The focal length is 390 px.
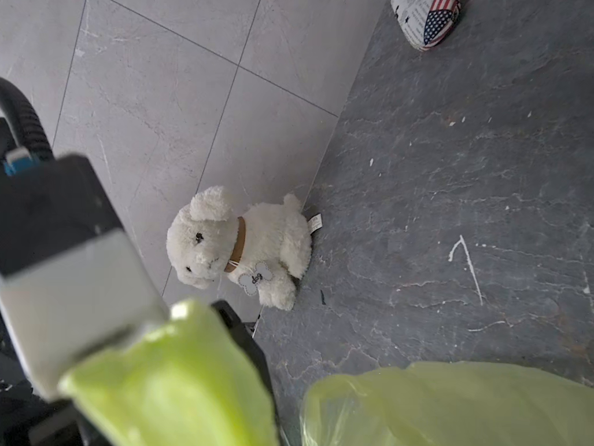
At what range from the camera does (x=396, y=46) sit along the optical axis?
23.82 inches

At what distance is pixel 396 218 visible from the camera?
0.49m

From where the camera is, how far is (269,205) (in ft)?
2.12

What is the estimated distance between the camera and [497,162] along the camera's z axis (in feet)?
1.28

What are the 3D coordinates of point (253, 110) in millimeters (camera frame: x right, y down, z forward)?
(-85, -188, 729)

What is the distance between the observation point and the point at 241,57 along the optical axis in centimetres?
70.1

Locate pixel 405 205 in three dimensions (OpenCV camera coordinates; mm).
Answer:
(125, -17, 481)

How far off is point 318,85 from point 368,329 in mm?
464

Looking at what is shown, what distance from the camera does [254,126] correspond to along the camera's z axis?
73.6 cm

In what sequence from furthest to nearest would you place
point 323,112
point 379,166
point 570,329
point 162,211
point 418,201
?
point 323,112, point 162,211, point 379,166, point 418,201, point 570,329

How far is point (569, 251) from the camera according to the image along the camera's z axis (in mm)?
310

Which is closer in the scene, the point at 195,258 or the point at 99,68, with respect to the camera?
the point at 195,258

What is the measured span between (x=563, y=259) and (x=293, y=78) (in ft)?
1.80

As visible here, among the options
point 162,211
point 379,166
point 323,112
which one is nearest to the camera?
point 379,166

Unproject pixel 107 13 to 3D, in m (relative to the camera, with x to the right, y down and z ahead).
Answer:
(-0.300, -0.304, 0.611)

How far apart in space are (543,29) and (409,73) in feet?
0.58

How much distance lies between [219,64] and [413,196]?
0.41 m

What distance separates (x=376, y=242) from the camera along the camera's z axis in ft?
1.67

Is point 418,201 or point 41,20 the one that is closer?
point 418,201

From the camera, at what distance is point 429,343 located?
0.39 metres

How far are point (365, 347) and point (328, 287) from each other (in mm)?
121

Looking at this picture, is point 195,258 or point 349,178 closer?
point 195,258

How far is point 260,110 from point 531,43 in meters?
0.44
